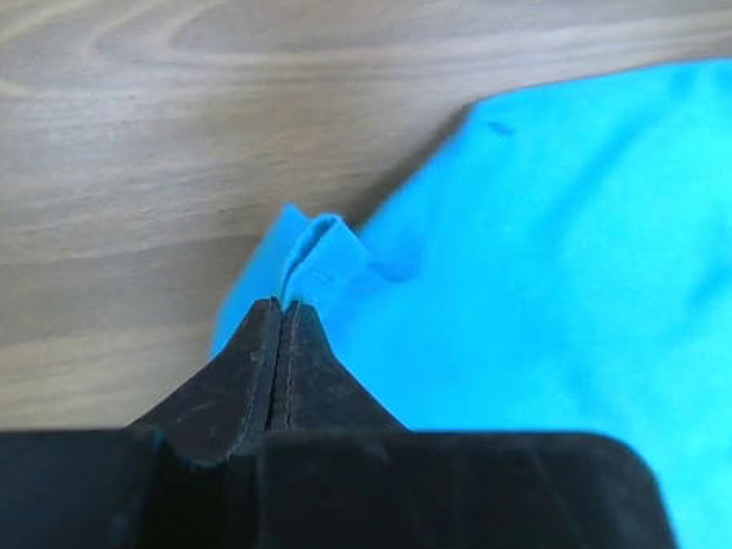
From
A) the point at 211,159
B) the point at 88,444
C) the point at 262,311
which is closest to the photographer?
the point at 88,444

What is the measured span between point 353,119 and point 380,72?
18mm

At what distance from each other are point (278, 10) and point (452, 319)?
0.393 ft

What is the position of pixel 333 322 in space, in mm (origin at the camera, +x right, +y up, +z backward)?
(-12, -16, -220)

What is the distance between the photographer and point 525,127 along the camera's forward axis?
0.218 meters

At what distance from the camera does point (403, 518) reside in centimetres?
3.2

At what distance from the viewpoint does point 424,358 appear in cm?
23.0

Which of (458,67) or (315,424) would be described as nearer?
(315,424)

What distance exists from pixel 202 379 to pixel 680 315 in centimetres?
20.3

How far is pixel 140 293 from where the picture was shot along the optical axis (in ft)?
0.687

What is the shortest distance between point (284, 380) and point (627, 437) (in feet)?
0.635

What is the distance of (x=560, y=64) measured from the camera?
21.8 cm

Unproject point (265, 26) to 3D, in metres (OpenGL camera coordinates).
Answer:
(-0.032, 0.079, -0.198)

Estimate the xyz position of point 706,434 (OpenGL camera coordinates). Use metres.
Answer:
(0.129, -0.061, -0.256)

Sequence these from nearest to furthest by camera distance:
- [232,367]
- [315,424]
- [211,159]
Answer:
[315,424]
[232,367]
[211,159]

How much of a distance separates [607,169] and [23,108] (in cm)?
19.5

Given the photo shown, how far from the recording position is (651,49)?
8.77 inches

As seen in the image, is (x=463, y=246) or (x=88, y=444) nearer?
(x=88, y=444)

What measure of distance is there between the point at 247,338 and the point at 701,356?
199 millimetres

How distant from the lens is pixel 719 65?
224 millimetres

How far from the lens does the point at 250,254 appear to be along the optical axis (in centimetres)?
21.3

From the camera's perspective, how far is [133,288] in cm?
20.9

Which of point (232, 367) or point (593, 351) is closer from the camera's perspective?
point (232, 367)
